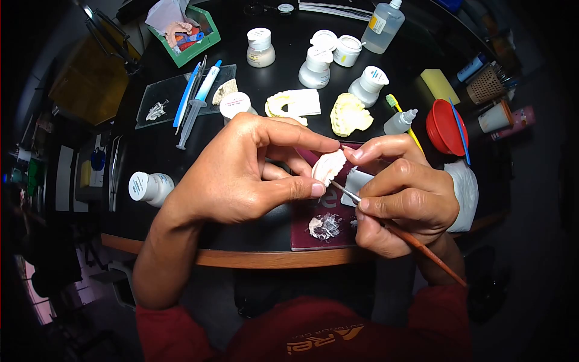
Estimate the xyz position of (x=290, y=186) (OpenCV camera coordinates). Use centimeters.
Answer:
(0.1, -0.1, 14.6)

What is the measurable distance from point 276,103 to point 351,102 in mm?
112

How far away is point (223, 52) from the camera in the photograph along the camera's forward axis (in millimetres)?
289

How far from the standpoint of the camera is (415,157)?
0.123 m

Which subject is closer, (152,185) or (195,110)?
(152,185)

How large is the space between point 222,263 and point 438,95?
0.515 meters

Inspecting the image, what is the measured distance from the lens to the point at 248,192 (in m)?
0.127

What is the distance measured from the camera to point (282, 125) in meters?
0.139

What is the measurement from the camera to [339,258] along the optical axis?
23.6 centimetres

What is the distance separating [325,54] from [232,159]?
0.210 meters

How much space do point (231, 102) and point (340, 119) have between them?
0.148m

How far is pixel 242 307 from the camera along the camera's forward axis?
42.4 cm

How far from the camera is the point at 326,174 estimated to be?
0.544ft

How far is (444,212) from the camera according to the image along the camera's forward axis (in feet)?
0.318

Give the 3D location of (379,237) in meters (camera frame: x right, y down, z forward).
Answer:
(0.073, 0.041, 0.134)

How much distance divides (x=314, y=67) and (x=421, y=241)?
0.252m

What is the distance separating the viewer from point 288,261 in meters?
0.232

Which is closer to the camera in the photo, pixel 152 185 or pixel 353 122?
pixel 152 185

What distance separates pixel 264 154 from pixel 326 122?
0.431ft

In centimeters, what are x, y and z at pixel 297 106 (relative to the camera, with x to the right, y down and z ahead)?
(1.2, -12.0, 25.9)
